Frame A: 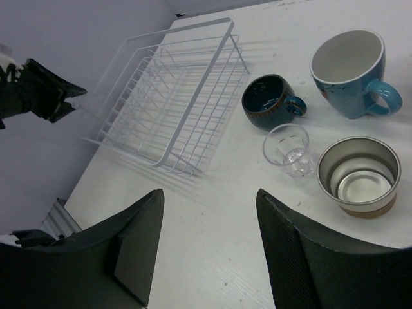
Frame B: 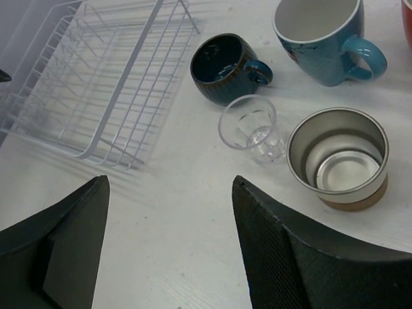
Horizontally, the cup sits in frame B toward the right.
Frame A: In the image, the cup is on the right.
